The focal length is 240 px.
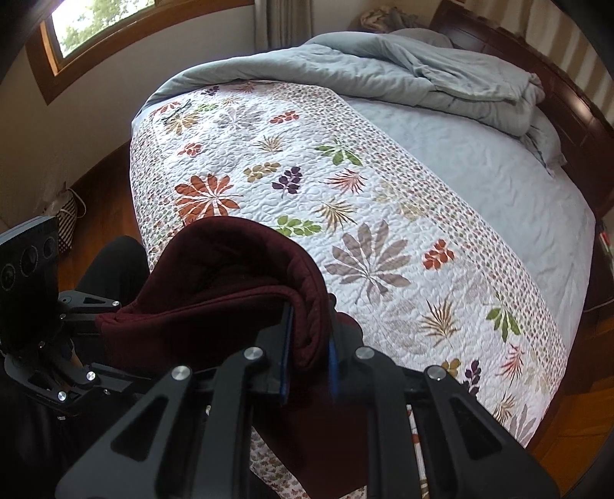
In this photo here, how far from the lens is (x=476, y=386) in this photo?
1.047 ft

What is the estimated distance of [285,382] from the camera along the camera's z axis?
0.231ft

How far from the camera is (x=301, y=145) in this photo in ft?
2.010

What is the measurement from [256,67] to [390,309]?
0.919 metres

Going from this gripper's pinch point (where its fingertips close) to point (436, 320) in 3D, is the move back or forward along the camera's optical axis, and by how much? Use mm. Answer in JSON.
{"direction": "forward", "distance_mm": 262}

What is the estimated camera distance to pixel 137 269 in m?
0.434

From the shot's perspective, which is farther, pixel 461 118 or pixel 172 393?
pixel 461 118

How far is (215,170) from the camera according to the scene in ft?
1.807

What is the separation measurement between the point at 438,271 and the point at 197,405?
1.606 feet

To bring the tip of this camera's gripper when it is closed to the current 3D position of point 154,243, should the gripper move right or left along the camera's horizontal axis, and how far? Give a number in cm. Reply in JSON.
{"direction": "left", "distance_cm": 35.9}

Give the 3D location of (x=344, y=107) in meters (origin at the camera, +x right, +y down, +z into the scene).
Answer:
(0.125, -0.509, 0.710)

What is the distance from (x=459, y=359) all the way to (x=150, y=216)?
76.5 cm

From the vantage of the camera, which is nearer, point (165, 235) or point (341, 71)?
point (165, 235)

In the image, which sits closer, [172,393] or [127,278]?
[172,393]

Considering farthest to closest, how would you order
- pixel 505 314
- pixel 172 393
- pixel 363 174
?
1. pixel 363 174
2. pixel 505 314
3. pixel 172 393

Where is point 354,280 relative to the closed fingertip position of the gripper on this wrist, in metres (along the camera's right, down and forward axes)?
(0.086, 0.016, 0.308)

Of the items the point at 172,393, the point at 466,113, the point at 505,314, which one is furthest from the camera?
the point at 466,113

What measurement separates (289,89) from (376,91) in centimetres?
33.0

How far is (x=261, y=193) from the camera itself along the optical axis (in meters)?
0.528

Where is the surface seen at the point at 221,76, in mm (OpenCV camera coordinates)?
(-346, -700, 702)

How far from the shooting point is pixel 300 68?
682 millimetres

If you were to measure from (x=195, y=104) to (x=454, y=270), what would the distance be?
0.980 metres

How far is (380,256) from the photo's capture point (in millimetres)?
466

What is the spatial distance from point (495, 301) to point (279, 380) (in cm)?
54.9

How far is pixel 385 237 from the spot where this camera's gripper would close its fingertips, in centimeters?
40.3

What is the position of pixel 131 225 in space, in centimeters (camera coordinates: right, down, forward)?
(-93.9, -14.0, 99.0)

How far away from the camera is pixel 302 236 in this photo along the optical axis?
19.06 inches
